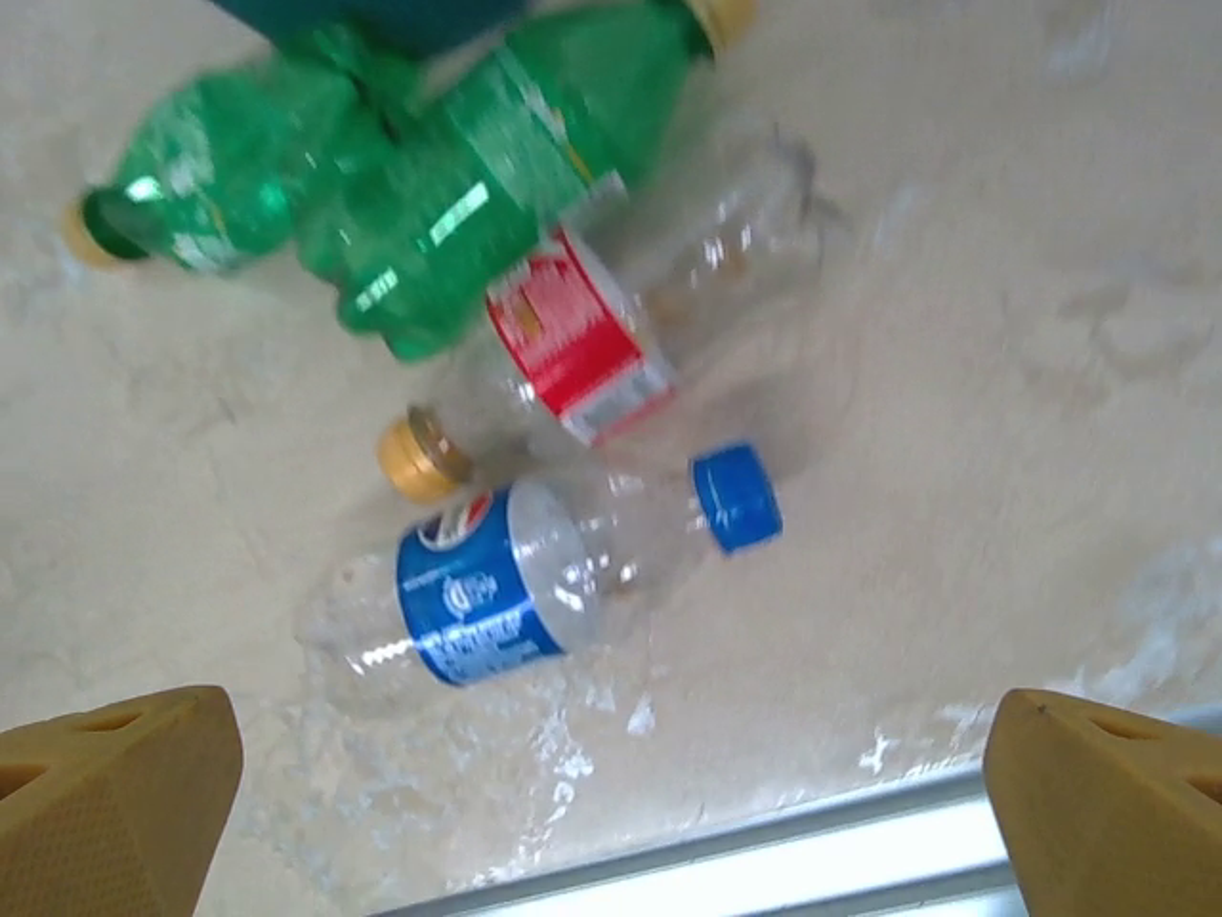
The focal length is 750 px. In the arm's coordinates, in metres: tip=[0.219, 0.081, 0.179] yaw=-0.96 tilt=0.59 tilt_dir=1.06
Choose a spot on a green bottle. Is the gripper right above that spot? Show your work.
Green bottle: at (558, 119)
Where the gripper would land: (754, 580)
Error right in the image ≈ -0.047 m
Error up in the image ≈ 0.135 m
Image right, in the arm's axes = (cos(yaw), sin(yaw)) = (cos(-0.96), sin(-0.96)) = (0.574, -0.819)
Image up, in the arm's axes = (-sin(yaw), cos(yaw)) = (0.819, 0.574)
Move = error right · image right + error up · image up = -0.047 · (0.574, -0.819) + 0.135 · (0.819, 0.574) = (0.084, 0.116) m
New position = tip + move = (0.219, 0.081) + (0.084, 0.116) = (0.303, 0.197) m
Length of the move = √(0.084² + 0.116²) = 0.143 m
Lined up (within 0.02 m)? 0.143 ≥ 0.02, so no
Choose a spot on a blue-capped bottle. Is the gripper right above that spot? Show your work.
Blue-capped bottle: at (537, 572)
Where the gripper would land: (754, 580)
Error right in the image ≈ -0.056 m
Error up in the image ≈ 0.006 m
Image right, in the arm's axes = (cos(yaw), sin(yaw)) = (cos(-0.96), sin(-0.96)) = (0.574, -0.819)
Image up, in the arm's axes = (-sin(yaw), cos(yaw)) = (0.819, 0.574)
Move = error right · image right + error up · image up = -0.056 · (0.574, -0.819) + 0.006 · (0.819, 0.574) = (-0.027, 0.049) m
New position = tip + move = (0.219, 0.081) + (-0.027, 0.049) = (0.192, 0.130) m
Length of the move = √((-0.027)² + 0.049²) = 0.056 m
Lined up (within 0.02 m)? 0.056 ≥ 0.02, so no
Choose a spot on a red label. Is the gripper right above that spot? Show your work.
Red label: at (566, 339)
Where the gripper would land: (754, 580)
Error right in the image ≈ -0.044 m
Error up in the image ≈ 0.072 m
Image right, in the arm's axes = (cos(yaw), sin(yaw)) = (cos(-0.96), sin(-0.96)) = (0.574, -0.819)
Image up, in the arm's axes = (-sin(yaw), cos(yaw)) = (0.819, 0.574)
Move = error right · image right + error up · image up = -0.044 · (0.574, -0.819) + 0.072 · (0.819, 0.574) = (0.034, 0.077) m
New position = tip + move = (0.219, 0.081) + (0.034, 0.077) = (0.253, 0.158) m
Length of the move = √(0.034² + 0.077²) = 0.084 m
Lined up (within 0.02 m)? 0.084 ≥ 0.02, so no
